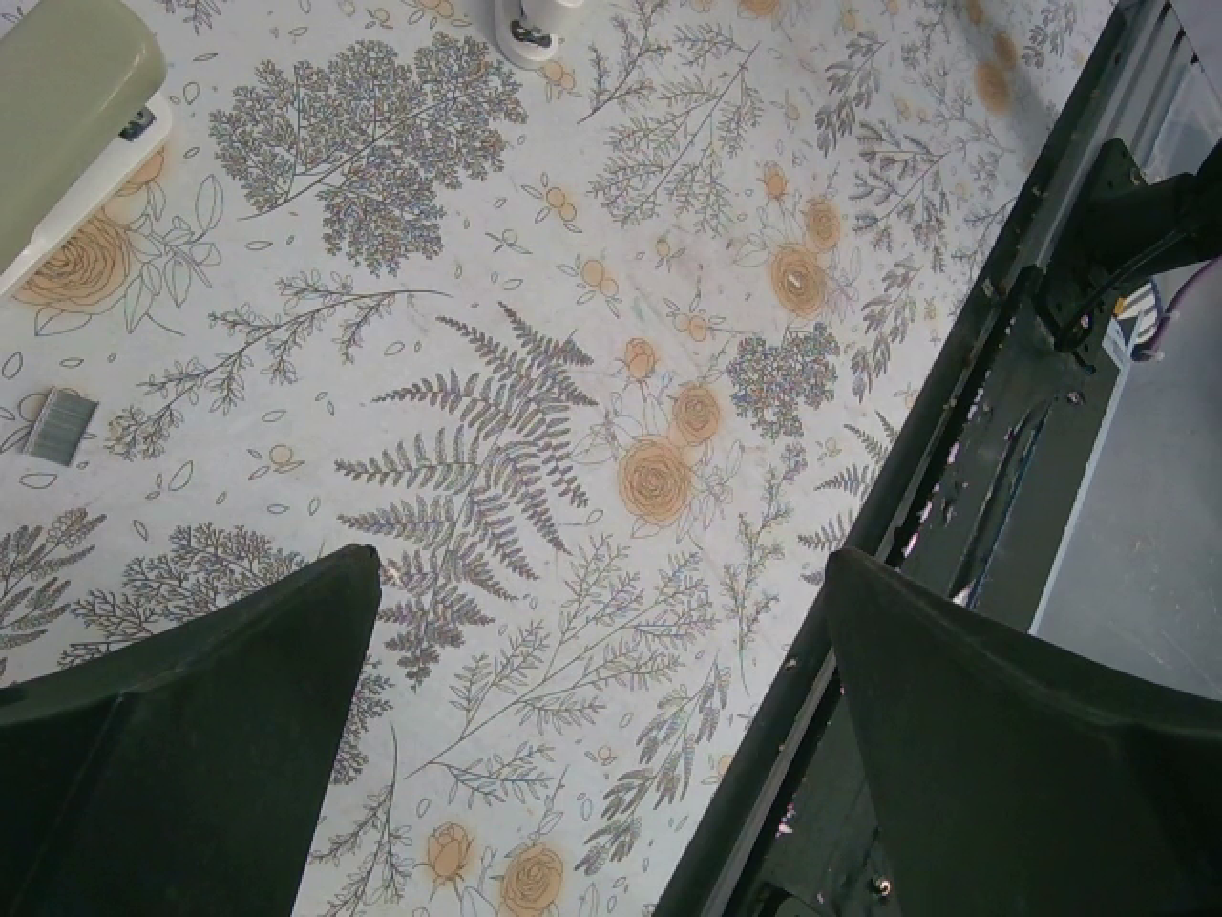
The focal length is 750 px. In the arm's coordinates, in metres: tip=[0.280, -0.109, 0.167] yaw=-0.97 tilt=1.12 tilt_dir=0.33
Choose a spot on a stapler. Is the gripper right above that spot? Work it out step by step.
Stapler: pixel (86, 115)
Going straight down, the gripper lands at: (403, 579)
Gap right in the picture ≈ -0.107 m
Gap up in the picture ≈ 0.123 m
Picture right, in the arm's axes = (cos(yaw), sin(yaw)) = (cos(-0.97), sin(-0.97)) = (0.565, -0.825)
Picture up, in the arm's axes = (-sin(yaw), cos(yaw)) = (0.825, 0.565)
Move = gap right × picture right + gap up × picture up = -0.107 × (0.565, -0.825) + 0.123 × (0.825, 0.565) = (0.041, 0.158) m
Target = tip + move = (0.280, -0.109) + (0.041, 0.158) = (0.321, 0.049) m
Length of the move = √(0.041² + 0.158²) = 0.163 m
Lined up (within 0.02 m)? 0.163 ≥ 0.02, so no
